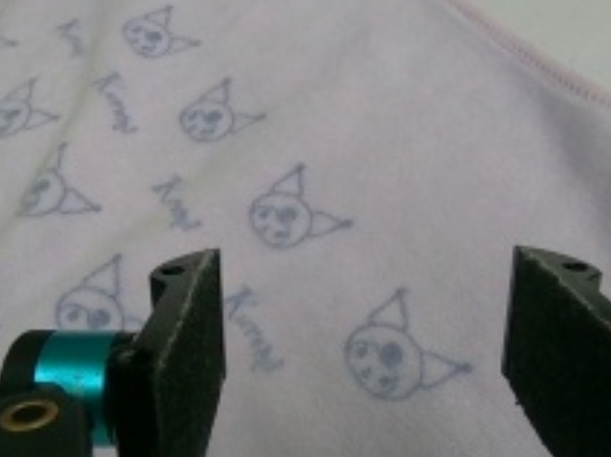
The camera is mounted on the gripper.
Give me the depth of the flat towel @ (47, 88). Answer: 9.1 inches
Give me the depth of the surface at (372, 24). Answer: 9.1 inches
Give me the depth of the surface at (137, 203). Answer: 7.5 inches
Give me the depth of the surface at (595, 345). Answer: 3.1 inches
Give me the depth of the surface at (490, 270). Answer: 6.5 inches
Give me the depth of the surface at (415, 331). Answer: 6.1 inches
